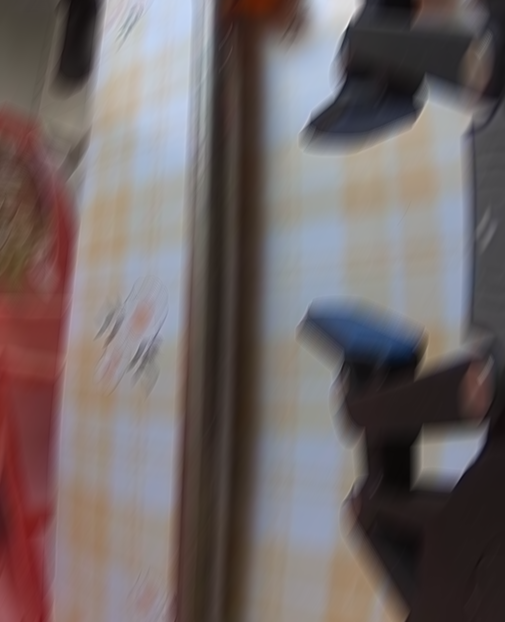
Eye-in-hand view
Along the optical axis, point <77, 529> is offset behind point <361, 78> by 25 cm.
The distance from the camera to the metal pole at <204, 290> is 28 cm.
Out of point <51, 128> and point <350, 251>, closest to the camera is point <350, 251>.
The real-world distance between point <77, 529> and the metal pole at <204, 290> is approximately 21 cm.
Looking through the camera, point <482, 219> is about 6 cm away.
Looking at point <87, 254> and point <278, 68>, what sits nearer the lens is point <278, 68>.
